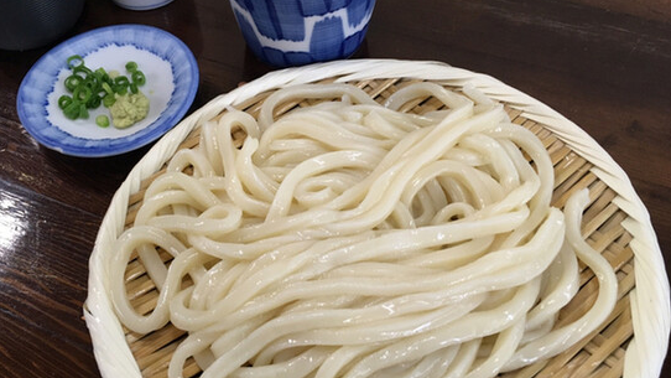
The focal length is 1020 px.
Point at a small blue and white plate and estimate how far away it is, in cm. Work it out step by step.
Location: (109, 56)
Edges: (20, 118), (194, 62)
Size in the image = √((194 − 20)² + (118 − 62)²) = 183 px
Actual size ≈ 9.3 cm
Depth = focal length × actual size ÷ size in the image = 1020 × 9.3 ÷ 183 = 51.8 cm
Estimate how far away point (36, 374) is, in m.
0.439
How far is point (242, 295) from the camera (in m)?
0.408
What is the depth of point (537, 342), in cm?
40.3
